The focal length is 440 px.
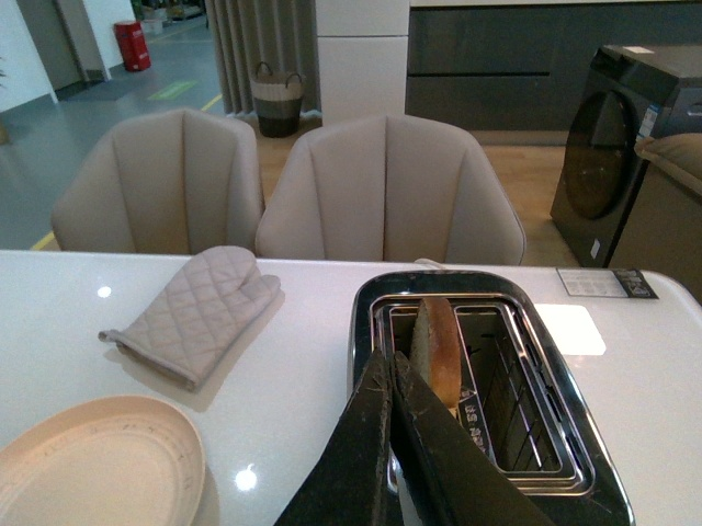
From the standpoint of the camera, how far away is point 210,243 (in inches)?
38.40

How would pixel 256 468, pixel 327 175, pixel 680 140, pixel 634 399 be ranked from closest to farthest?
pixel 256 468 < pixel 634 399 < pixel 327 175 < pixel 680 140

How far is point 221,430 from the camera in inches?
19.03

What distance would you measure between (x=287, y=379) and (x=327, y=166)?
0.46 m

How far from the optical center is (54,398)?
51.8cm

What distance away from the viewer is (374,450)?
0.224 feet

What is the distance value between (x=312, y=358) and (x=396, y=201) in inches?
16.60

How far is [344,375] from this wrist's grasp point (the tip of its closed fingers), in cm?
46.4

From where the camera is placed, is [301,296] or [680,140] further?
[680,140]

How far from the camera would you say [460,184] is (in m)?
0.84

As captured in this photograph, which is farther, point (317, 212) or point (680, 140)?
point (680, 140)

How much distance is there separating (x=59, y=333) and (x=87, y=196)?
41.4cm

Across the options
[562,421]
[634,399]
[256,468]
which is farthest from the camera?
[634,399]

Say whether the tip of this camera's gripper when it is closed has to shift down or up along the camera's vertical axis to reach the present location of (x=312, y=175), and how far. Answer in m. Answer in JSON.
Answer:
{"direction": "up", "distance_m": 0.201}

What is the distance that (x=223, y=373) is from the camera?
551mm

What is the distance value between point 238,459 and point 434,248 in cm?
57.0

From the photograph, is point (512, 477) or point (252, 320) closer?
point (512, 477)

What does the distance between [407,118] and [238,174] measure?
35.3 centimetres

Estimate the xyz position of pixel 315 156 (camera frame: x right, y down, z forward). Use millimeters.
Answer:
(-68, -216, 841)

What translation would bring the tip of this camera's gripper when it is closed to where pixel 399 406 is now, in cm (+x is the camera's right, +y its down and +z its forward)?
(0.1, 0.3, -1.9)

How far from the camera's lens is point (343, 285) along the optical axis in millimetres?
705

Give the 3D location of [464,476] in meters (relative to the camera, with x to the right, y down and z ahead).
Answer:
(0.017, 0.031, 0.064)

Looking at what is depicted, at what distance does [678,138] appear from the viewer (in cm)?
138.9

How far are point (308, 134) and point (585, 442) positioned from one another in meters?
0.73

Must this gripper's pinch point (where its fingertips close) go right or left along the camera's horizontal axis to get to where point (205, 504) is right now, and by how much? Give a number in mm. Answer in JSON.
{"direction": "left", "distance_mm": 147}

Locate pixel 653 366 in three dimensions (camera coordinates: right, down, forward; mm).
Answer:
(389, 127, 557)

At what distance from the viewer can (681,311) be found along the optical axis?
64.0 cm
